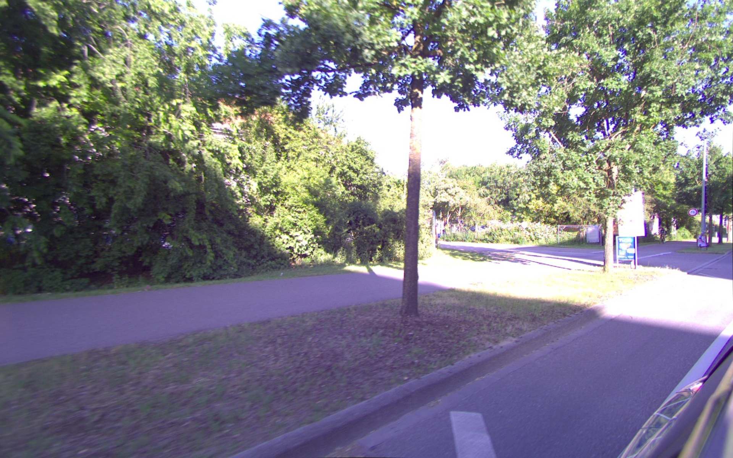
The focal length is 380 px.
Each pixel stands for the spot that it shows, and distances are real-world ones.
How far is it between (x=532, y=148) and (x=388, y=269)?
19.5 feet

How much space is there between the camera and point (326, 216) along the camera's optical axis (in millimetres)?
13910

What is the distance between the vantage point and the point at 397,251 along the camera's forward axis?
54.9ft

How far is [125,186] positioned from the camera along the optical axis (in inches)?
331

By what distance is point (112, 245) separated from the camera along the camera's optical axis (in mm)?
9766

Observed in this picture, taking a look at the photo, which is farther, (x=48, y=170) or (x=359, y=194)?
(x=359, y=194)

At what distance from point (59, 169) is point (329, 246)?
8.24 m

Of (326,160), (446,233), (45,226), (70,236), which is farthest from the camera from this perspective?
(446,233)

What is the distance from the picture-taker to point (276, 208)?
14.2 m

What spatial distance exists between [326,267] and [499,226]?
29399 millimetres

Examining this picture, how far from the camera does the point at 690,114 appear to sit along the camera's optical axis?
11604 mm

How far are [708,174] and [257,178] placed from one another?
111ft

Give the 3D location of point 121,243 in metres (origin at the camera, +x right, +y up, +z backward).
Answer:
(-6.23, -0.46, -9.86)

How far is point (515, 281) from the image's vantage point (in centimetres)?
976

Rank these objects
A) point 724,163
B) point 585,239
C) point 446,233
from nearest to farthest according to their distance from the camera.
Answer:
point 724,163 → point 585,239 → point 446,233

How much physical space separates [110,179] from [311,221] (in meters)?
6.11

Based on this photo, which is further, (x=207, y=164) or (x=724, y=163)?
(x=724, y=163)

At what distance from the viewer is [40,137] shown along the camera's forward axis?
7.89m

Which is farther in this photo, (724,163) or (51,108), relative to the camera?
(724,163)

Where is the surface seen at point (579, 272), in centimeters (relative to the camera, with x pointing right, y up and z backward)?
(695, -146, -1206)

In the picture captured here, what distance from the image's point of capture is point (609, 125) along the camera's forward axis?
11.8 m

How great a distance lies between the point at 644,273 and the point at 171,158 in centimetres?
1447

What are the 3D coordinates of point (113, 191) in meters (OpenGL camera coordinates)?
(-5.95, 0.76, -9.09)
